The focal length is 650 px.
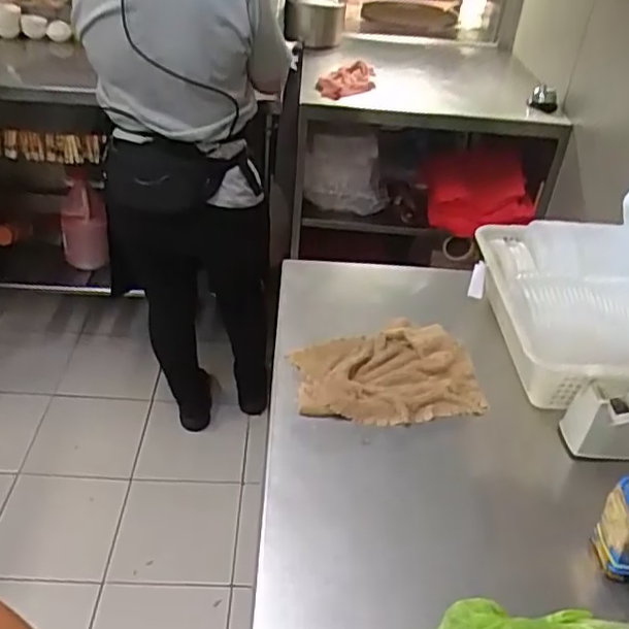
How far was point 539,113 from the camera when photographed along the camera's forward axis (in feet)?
6.241

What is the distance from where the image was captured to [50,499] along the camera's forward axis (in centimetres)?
185.8

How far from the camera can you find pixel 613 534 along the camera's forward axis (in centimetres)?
66.2

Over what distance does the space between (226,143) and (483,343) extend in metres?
0.730

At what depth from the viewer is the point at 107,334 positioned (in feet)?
7.425

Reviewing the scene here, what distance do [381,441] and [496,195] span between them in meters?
1.460

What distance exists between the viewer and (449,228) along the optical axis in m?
2.134

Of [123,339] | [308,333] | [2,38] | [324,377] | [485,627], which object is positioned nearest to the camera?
[485,627]

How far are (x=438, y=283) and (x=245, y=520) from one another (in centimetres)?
92.9

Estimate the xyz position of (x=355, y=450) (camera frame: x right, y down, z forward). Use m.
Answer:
(0.048, 0.161, 0.772)

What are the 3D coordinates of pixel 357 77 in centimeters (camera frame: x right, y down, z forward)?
(13.0, -71.8, 197.1)

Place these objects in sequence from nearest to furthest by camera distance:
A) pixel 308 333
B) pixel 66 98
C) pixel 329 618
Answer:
pixel 329 618 < pixel 308 333 < pixel 66 98

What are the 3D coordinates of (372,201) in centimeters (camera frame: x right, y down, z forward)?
(18.1, -35.0, 201.7)

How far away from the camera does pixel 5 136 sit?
6.493 ft

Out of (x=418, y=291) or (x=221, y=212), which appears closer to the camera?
(x=418, y=291)

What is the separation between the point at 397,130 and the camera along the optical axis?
1.992 m

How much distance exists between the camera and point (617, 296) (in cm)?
85.6

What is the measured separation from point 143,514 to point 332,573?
129.1 cm

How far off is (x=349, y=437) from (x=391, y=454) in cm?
6.0

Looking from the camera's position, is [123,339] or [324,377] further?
[123,339]

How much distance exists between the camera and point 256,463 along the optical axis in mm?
1832

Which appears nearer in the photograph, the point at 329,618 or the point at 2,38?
the point at 329,618

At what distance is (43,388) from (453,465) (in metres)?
1.749
